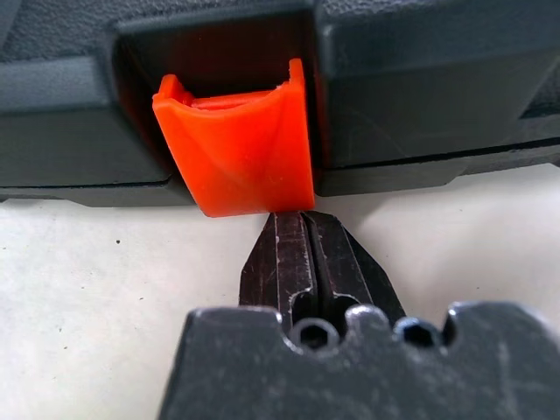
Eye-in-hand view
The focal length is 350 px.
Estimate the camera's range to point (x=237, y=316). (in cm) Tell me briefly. Roughly 5.3cm.
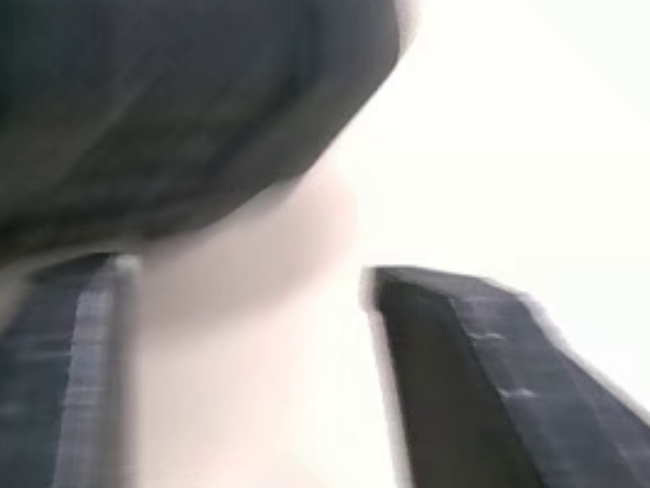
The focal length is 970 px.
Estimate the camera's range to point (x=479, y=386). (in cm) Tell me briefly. Roughly 7.9cm.
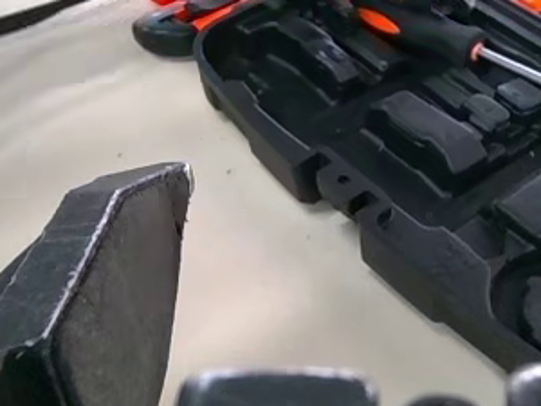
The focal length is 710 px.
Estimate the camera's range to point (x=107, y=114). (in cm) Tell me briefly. Roughly 32.9cm.
